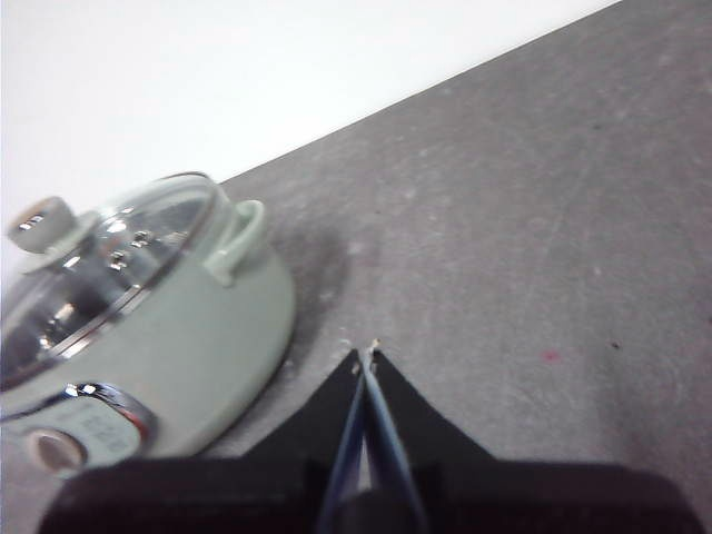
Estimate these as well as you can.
farther from lens, the pot at pixel [168, 335] or the spot at [362, 349]: spot at [362, 349]
the spot at [694, 22] minus the spot at [47, 201] depth (inches): 5.6
more distant: the spot at [33, 433] or the spot at [167, 487]: spot at [33, 433]
distance from camera to the spot at [532, 166] (inches): 18.3
the spot at [46, 188] depth estimate (inches): 34.7
the pot at pixel [168, 335] to the spot at [47, 201] dist (inches): 5.9
